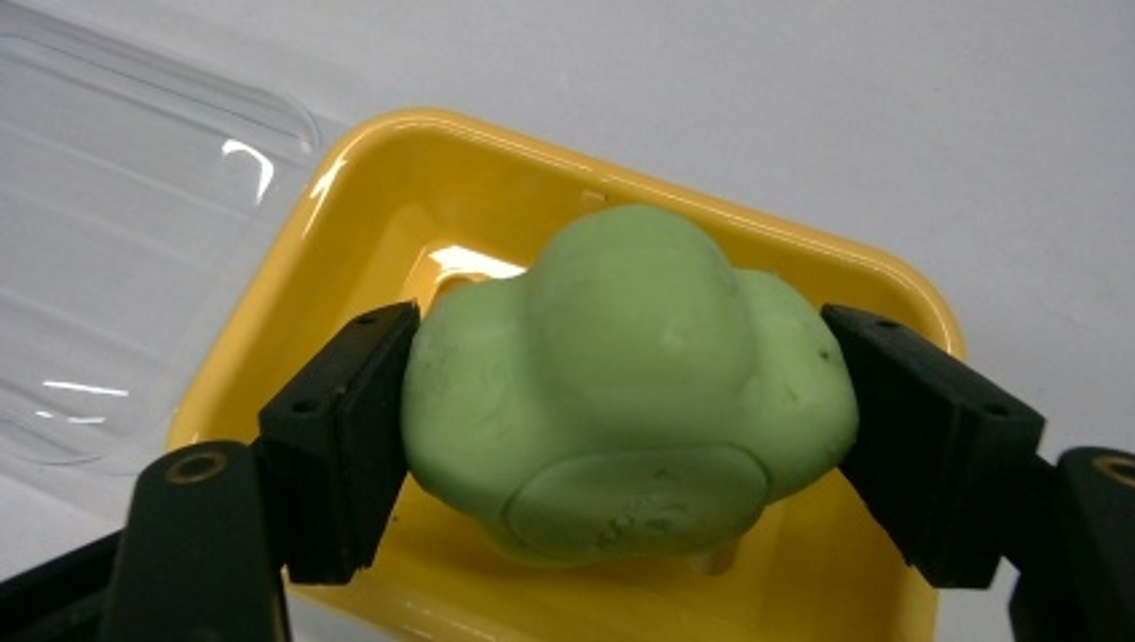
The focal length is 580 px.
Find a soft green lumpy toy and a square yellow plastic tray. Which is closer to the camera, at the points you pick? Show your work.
Soft green lumpy toy: at (630, 389), depth ~ 6.6 cm
Square yellow plastic tray: at (405, 188), depth ~ 12.8 cm
Compare the depths: 6.6 < 12.8
Answer: soft green lumpy toy
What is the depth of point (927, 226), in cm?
15.7
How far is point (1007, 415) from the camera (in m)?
0.07
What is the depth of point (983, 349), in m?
0.15
